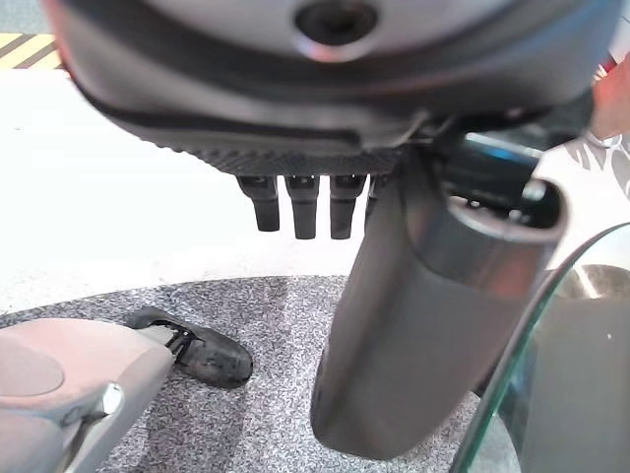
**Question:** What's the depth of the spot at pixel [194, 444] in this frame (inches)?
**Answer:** ~17.1 inches

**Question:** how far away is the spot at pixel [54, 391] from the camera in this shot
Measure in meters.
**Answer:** ~0.152 meters

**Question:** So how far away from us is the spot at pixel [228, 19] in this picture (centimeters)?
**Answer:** ~4.0 centimeters

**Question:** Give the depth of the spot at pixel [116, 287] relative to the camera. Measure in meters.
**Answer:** ~0.459 meters

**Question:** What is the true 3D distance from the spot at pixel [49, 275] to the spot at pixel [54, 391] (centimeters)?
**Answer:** ~39.8 centimeters

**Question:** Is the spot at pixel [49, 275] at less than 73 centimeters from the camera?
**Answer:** Yes

